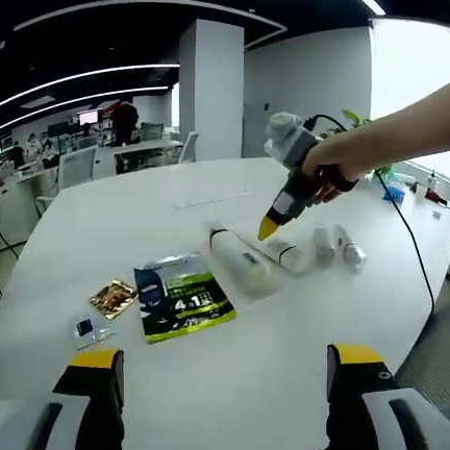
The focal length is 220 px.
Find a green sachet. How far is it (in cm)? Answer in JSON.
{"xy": [183, 298], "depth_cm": 29.4}
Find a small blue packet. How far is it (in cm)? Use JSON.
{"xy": [83, 327], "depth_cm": 23.8}
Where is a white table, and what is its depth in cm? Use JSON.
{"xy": [232, 383], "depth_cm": 19.3}
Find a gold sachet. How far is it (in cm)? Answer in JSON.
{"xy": [113, 298], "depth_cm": 28.7}
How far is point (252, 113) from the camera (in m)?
3.448
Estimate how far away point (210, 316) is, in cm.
27.0
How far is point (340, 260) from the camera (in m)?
0.375
